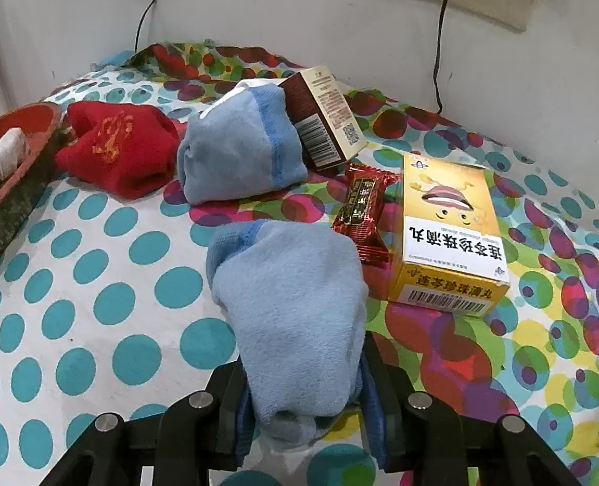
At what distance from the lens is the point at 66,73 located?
50.1cm

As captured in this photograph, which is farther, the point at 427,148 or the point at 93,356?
the point at 427,148

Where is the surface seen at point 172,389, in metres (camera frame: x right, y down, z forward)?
(-0.052, 0.058, 0.112)

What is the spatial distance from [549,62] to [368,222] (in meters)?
0.213

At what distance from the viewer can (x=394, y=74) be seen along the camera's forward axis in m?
0.251

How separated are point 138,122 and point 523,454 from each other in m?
0.231

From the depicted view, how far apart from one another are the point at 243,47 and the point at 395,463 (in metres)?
0.373

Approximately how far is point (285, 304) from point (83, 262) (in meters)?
0.132

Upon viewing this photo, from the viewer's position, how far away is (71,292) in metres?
0.140

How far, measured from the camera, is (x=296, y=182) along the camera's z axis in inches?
7.30

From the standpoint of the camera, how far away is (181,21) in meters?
0.308

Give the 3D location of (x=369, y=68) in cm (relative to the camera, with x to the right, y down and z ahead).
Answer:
(6.3, -16.1, 25.9)

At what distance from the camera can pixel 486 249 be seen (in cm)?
12.4

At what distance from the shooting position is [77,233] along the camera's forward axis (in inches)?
6.62

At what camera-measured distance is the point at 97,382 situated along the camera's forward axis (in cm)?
11.0

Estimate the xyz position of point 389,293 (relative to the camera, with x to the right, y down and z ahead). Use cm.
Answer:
(4.0, 2.3, 13.9)

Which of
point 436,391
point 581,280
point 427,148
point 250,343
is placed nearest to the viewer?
point 250,343

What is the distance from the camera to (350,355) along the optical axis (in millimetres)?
92

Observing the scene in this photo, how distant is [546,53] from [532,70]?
0.021m

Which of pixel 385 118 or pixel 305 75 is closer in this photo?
pixel 305 75

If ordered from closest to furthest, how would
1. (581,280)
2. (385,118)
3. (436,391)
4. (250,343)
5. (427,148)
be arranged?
1. (250,343)
2. (436,391)
3. (581,280)
4. (427,148)
5. (385,118)

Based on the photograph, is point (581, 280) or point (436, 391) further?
point (581, 280)

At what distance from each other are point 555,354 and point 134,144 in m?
0.260
